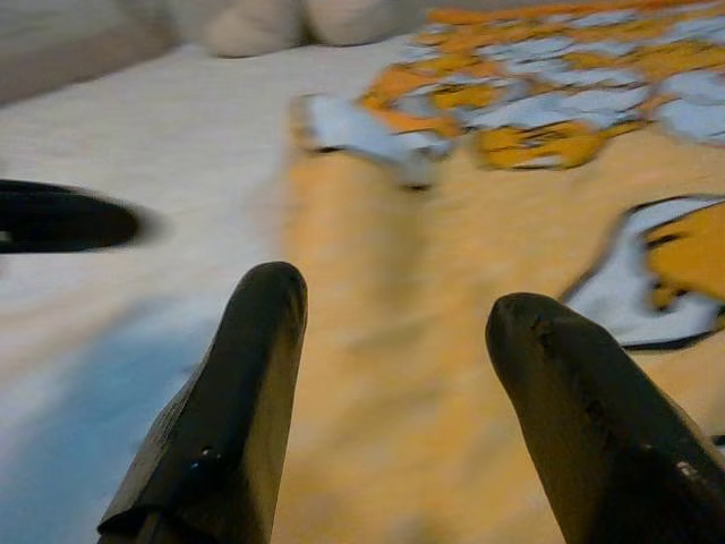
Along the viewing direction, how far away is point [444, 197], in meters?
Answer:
The camera is 0.350m from point [444, 197].
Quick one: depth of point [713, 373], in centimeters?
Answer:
Maybe 19.8cm.
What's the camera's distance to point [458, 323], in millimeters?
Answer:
Looks like 230mm.
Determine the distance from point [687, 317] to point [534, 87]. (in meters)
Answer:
~0.446m
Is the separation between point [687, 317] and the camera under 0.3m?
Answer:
Yes.
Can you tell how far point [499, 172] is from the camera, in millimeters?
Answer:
Its depth is about 386mm.
